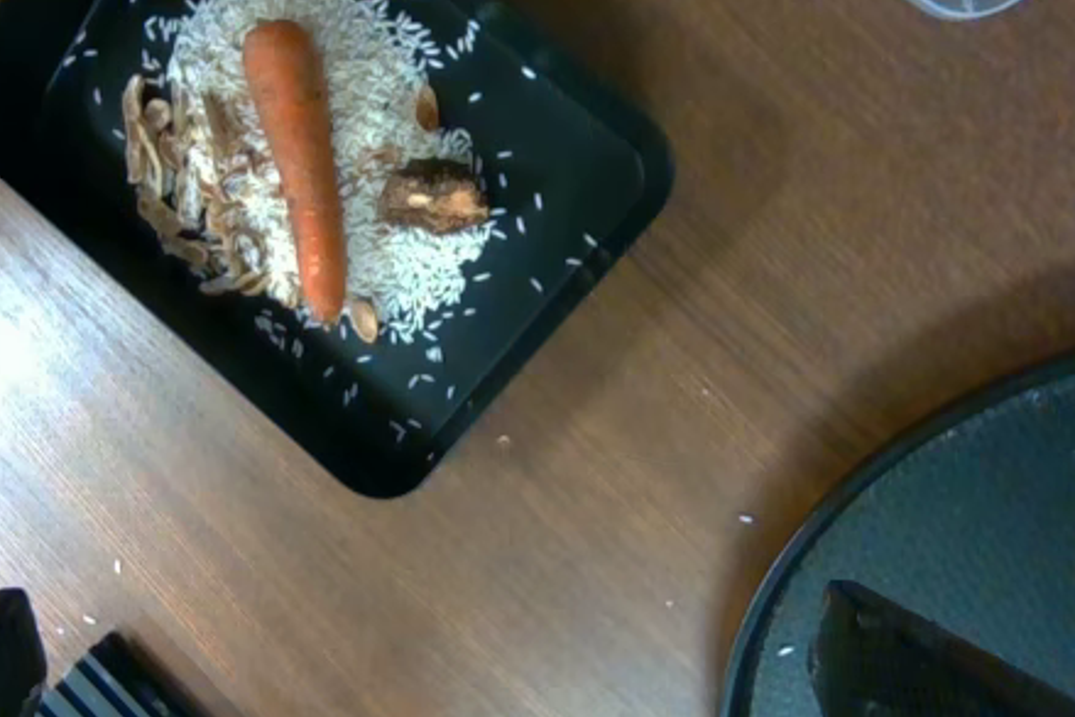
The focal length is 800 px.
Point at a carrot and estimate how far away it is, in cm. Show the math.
Pixel: (280, 59)
Edges: (272, 23), (342, 301)
Apparent span = sqrt((342 - 272)**2 + (301 - 23)**2) = 287 px
Real span ~ 11.6 cm
Depth = focal length * real span / apparent span = 800 * 11.6 / 287 = 32.3 cm
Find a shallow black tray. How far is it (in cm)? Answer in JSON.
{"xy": [57, 52], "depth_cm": 37.2}
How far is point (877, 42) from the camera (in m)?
0.294
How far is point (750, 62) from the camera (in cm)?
30.6
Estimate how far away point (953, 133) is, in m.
0.293
